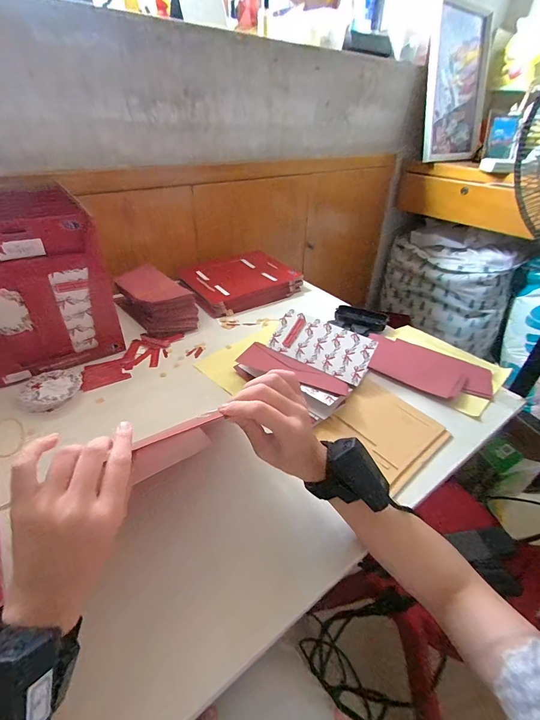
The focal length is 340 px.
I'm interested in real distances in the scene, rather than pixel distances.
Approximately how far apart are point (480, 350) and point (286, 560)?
1.39m

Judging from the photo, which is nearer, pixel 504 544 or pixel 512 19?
pixel 504 544

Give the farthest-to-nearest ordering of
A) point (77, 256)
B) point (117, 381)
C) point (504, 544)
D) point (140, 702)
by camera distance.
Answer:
point (504, 544) → point (117, 381) → point (77, 256) → point (140, 702)

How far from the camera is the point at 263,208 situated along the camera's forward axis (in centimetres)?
98.7

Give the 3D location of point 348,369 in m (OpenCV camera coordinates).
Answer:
(0.131, 0.017, 0.561)

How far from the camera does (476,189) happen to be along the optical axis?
1109 mm

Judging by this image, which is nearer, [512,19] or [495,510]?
[495,510]

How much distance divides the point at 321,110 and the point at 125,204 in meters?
0.62

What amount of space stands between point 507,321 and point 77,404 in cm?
151.7

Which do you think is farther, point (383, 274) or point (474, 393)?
point (383, 274)

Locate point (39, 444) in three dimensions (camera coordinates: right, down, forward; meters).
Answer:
(-0.168, 0.061, 0.244)

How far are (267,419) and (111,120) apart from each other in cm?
71.9

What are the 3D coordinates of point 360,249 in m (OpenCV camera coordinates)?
(0.390, -0.475, 1.441)

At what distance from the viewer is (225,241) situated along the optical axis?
0.95 meters

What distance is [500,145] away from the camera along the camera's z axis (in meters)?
1.17

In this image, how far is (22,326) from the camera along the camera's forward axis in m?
0.51

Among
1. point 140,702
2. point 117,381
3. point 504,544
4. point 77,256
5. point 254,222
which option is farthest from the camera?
point 254,222

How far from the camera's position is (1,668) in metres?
0.17

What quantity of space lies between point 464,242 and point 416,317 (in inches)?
13.19

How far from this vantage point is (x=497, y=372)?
0.64 metres

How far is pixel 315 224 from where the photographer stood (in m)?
1.17

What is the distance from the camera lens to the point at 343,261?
1.40 m

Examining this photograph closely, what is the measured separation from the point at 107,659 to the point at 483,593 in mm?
345
